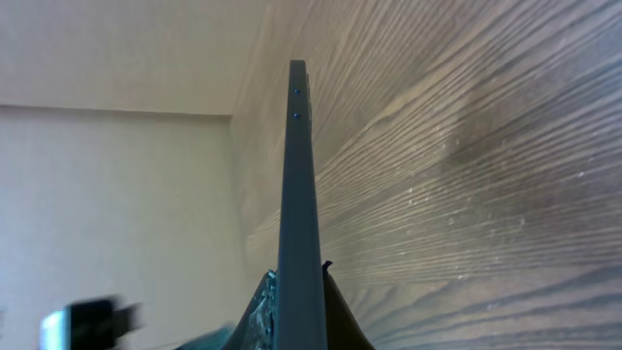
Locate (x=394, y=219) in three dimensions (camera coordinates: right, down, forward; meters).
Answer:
(0.083, 0.044, 0.305)

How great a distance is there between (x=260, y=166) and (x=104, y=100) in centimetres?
46.2

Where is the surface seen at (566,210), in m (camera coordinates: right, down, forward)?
(0.143, 0.020, 0.173)

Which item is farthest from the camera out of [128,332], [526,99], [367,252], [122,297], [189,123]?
[189,123]

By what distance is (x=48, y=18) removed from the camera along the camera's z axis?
0.569m

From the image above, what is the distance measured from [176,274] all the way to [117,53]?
56.2 cm

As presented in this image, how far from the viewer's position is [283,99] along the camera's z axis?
561mm

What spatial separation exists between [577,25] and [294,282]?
0.656 feet

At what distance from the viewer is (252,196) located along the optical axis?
0.798 m

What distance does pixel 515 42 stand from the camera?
192mm

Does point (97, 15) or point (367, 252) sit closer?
point (367, 252)

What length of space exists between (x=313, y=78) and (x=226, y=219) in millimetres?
615

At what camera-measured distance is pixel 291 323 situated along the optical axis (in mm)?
62

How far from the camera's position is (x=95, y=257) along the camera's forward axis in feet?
2.621

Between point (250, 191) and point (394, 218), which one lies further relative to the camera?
point (250, 191)

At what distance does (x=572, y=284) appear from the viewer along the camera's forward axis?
172 mm

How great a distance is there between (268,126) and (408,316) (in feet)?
1.474

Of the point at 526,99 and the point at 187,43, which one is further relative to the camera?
the point at 187,43

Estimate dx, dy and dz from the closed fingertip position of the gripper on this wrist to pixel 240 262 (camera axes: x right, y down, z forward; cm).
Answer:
(-19.6, 22.4, 81.9)

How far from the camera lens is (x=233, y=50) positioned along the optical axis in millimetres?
710

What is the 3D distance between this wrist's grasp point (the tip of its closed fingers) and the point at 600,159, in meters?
0.166

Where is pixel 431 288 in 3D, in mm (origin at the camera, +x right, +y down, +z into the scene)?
(105, 98, 267)

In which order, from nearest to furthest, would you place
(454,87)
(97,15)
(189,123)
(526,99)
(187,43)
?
(526,99), (454,87), (97,15), (187,43), (189,123)

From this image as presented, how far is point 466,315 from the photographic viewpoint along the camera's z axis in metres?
0.236

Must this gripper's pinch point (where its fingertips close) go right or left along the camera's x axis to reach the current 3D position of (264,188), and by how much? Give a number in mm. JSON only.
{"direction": "left", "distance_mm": 95}

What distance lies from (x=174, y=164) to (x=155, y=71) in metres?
0.303

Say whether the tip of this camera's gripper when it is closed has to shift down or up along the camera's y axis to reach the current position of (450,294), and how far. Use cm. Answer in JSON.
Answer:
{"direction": "down", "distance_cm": 6.1}
